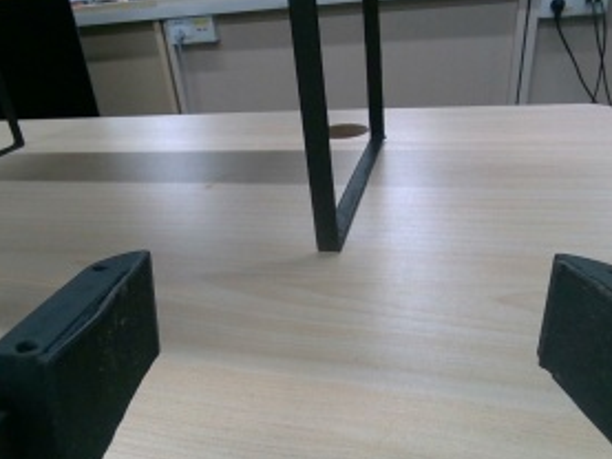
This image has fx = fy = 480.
### Tell me the distance from the camera to point <489, 281>. Answer in cm.
About 28.5 centimetres.

### Which has more distance from the camera: point <456, 204> or point <319, 365>?
Point <456, 204>.

### What depth does the camera see point <531, 135> at in cm?
About 52.1 centimetres.

### What's the depth of point <487, 82> in this frame in cm?
About 131.4 centimetres.

### Verify: point <164, 151> has smaller depth from the camera than point <593, 177>.
No.

### Compute the norm of the vector from point <487, 82> to point <489, 281>. Answer in cm.
About 117.8 centimetres.

### Now find how far point <531, 135> is from point <456, 204>. Answer in cm.
About 20.0 centimetres.

### Distance of point <319, 365> relative to point <593, 177> in cm?
About 31.5 centimetres.

